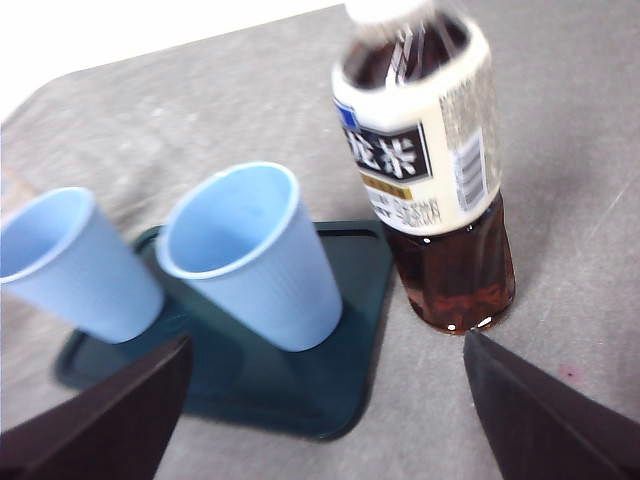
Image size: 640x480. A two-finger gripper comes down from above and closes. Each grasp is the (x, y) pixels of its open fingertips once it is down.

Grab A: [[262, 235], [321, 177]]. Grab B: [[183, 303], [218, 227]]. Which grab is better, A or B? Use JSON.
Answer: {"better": "A", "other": "finger_hits_object"}

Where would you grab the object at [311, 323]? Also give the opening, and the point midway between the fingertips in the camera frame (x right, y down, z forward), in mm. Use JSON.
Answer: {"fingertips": [[182, 287], [326, 241]], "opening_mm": 90, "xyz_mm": [-43, 15, 256]}

